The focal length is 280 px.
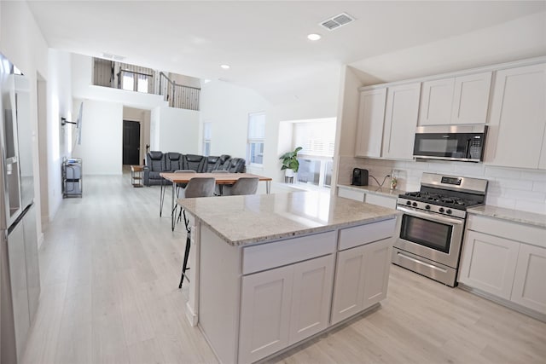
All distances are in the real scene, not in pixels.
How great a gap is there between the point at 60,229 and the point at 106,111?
7.08 meters

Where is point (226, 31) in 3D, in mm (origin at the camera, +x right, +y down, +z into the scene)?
(-503, -1635, 3066)

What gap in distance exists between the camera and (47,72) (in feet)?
13.1

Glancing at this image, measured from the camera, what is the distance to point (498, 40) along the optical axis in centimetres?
267

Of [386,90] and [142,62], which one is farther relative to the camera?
[142,62]

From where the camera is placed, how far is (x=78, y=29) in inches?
129

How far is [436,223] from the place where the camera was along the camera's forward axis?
3.03 meters

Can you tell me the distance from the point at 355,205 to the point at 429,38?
76.1 inches

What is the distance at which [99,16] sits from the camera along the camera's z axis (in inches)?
114

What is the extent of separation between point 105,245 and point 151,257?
75 cm

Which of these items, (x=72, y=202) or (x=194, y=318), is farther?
(x=72, y=202)

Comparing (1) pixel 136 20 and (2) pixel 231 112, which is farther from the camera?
(2) pixel 231 112

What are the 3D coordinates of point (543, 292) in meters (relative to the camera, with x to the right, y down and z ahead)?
(2.27, 0.93, 2.38)

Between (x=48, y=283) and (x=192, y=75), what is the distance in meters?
3.85

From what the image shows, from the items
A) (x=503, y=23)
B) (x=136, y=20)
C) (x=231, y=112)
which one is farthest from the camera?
(x=231, y=112)

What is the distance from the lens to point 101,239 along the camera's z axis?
12.3ft

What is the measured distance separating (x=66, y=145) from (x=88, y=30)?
4.47 m

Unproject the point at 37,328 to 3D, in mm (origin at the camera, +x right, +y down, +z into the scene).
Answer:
(-1618, 1010, 1950)

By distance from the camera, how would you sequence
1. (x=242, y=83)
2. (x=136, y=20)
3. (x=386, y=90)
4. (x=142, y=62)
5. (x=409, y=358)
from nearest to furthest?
(x=409, y=358)
(x=136, y=20)
(x=386, y=90)
(x=142, y=62)
(x=242, y=83)

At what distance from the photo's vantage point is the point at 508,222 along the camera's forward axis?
2.54 meters

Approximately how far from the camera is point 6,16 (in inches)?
84.5

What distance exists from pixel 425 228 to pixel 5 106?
362 cm

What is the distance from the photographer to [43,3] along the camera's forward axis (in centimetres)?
270
